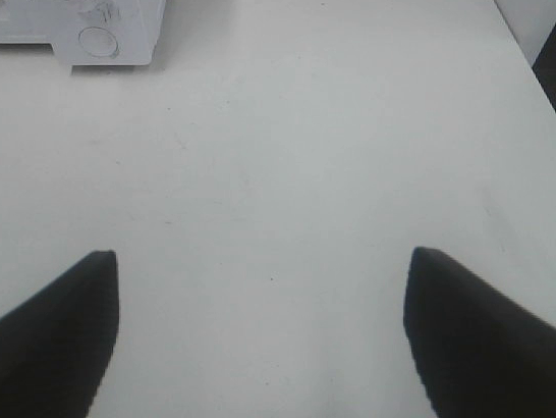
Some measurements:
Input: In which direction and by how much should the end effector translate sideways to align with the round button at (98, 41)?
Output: For the round button at (98, 41): 14.9 cm left.
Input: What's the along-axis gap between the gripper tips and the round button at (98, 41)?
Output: 39.9 cm more.
